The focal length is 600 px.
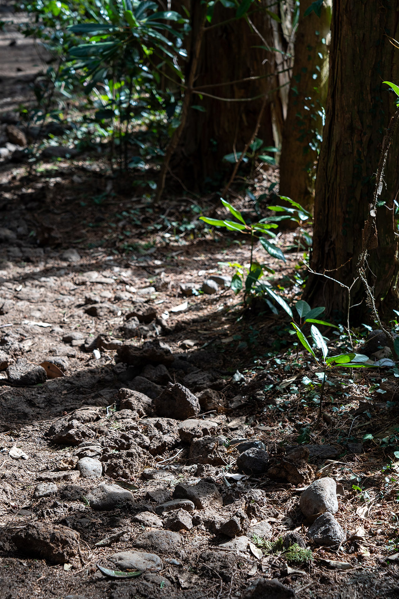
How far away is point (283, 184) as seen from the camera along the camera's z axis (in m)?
4.25

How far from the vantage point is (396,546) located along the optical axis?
5.69 ft

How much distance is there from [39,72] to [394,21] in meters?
4.05

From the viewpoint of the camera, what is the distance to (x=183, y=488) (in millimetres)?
2009

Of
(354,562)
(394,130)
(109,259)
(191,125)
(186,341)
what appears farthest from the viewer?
(191,125)

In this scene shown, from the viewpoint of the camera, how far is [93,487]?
6.78ft

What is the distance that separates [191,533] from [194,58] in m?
3.34

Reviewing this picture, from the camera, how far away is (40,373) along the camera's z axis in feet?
9.28

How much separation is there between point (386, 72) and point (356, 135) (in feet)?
0.95

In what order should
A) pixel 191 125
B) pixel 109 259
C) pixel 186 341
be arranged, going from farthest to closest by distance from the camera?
pixel 191 125
pixel 109 259
pixel 186 341

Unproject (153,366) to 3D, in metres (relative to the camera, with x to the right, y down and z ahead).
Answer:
(-0.22, 0.32, 2.86)

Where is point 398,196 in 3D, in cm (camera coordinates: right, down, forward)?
(90, -46, 271)

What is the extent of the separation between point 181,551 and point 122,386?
3.62ft

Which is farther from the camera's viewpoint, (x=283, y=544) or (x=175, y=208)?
(x=175, y=208)

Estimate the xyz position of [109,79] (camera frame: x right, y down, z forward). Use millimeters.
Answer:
(-796, -1949, 5241)

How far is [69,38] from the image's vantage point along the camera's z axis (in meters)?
5.31

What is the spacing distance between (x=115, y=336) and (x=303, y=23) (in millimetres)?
2384

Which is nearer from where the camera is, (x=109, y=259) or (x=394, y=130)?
(x=394, y=130)

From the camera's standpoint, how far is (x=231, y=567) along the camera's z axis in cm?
169

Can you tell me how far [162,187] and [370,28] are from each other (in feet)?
7.88

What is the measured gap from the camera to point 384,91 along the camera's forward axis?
261 centimetres

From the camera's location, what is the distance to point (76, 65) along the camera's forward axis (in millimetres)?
4773

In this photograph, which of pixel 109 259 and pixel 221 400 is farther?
pixel 109 259
